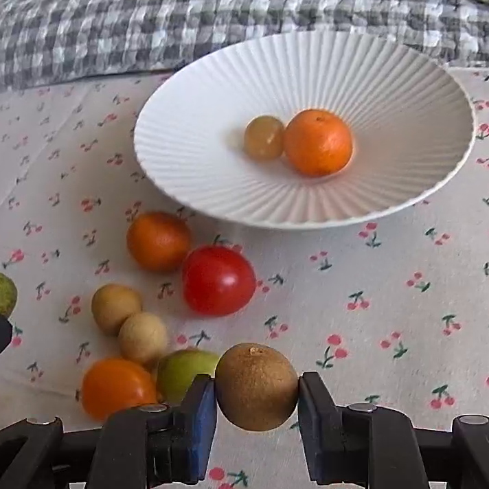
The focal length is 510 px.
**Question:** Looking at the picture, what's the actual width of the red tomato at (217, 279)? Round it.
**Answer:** 4 cm

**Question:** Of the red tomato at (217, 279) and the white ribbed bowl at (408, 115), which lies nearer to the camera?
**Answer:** the red tomato

